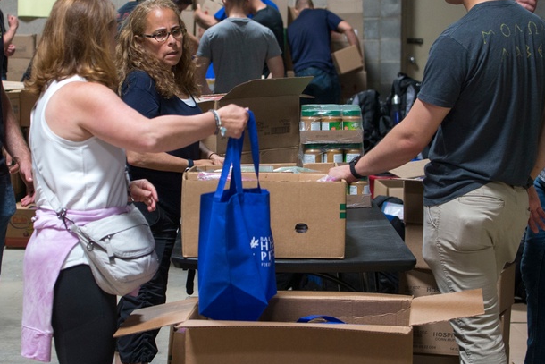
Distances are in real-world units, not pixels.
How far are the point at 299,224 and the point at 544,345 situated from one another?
45.0 inches

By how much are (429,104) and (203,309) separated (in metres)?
0.74

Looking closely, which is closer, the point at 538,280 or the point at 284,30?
the point at 538,280

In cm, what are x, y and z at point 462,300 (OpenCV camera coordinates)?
(41, 26, 195)

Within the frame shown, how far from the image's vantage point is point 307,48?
720 cm

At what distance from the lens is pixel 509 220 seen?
89.6 inches

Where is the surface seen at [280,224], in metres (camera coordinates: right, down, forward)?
(0.02, 0.11, 2.28)

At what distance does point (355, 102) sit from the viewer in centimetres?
720

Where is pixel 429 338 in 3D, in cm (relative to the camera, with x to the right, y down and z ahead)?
(50, 49, 287)

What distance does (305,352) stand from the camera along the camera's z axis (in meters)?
1.86

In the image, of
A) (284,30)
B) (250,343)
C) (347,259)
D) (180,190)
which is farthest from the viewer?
(284,30)

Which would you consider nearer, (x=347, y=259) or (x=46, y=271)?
(x=46, y=271)

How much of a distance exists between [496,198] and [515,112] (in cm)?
22

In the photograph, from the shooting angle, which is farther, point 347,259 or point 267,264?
point 347,259

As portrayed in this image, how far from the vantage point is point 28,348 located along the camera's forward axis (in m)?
1.97

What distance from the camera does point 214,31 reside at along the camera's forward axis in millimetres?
5135

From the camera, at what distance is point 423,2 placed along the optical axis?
8331 mm

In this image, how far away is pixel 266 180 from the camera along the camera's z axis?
7.56ft

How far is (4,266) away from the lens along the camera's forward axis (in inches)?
200

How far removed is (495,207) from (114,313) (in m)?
0.95

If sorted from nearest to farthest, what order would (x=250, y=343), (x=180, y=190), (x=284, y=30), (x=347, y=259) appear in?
(x=250, y=343), (x=347, y=259), (x=180, y=190), (x=284, y=30)

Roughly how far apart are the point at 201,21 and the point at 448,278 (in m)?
4.98

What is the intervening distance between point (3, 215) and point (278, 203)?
2.68 feet
